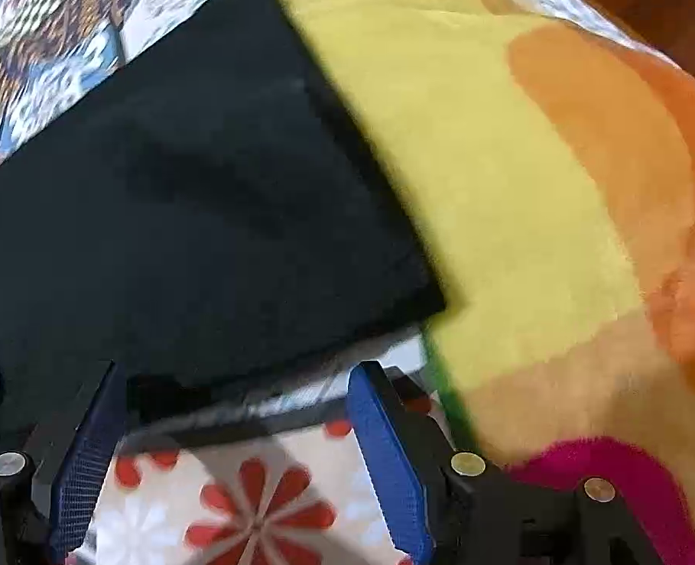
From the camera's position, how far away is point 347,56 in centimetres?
15.9

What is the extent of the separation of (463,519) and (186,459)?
0.09m

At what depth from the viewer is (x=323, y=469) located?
11.4 cm

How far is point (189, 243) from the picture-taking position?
0.14 metres

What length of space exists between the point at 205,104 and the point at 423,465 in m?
0.14

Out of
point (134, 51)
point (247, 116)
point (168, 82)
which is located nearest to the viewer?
point (247, 116)

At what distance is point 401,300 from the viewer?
0.12 meters

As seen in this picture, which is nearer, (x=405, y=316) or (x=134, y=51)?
(x=405, y=316)

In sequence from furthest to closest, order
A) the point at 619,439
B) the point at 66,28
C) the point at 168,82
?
the point at 66,28, the point at 168,82, the point at 619,439

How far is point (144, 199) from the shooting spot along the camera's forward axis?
0.15 metres

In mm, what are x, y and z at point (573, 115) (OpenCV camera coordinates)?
(70, -47, 123)

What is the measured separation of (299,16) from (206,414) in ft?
0.53

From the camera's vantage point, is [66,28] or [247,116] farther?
[66,28]

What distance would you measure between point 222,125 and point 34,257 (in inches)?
3.82

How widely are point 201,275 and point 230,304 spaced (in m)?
0.01

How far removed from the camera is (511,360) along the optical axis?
114mm

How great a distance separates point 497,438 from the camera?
111 millimetres

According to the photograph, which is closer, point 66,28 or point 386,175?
point 386,175

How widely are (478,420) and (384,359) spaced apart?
0.03m

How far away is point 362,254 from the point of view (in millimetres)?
129

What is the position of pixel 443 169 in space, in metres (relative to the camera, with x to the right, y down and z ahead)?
(0.028, -0.031, 0.131)

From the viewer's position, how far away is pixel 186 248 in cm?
14.2

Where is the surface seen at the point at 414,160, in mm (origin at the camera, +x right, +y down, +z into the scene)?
(21, -35, 135)
